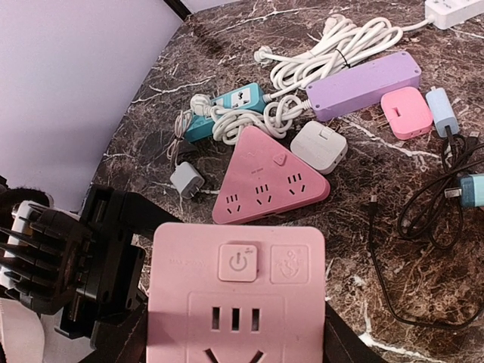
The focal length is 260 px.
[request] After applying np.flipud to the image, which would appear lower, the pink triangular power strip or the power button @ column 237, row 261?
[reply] The pink triangular power strip.
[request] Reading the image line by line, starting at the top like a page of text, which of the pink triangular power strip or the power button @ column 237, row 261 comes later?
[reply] The power button.
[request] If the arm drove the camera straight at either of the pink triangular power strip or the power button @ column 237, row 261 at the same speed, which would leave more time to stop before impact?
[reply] The pink triangular power strip.
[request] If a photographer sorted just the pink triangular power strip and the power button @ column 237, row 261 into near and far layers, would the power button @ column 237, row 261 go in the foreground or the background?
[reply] The foreground.
